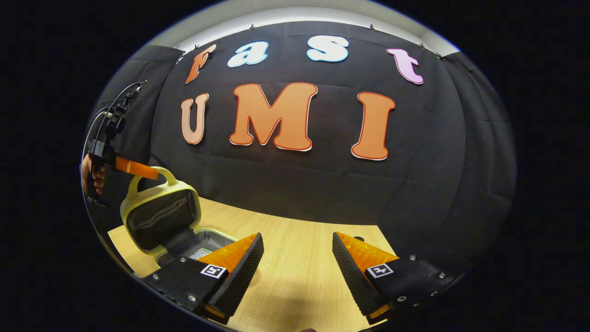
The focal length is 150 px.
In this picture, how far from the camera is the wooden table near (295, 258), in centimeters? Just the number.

41.7

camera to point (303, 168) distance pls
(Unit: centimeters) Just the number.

58.4

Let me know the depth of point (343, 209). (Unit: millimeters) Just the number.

614

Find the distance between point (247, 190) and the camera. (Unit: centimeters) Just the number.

66.1

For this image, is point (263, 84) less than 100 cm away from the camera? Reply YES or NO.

YES

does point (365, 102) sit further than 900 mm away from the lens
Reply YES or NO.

NO

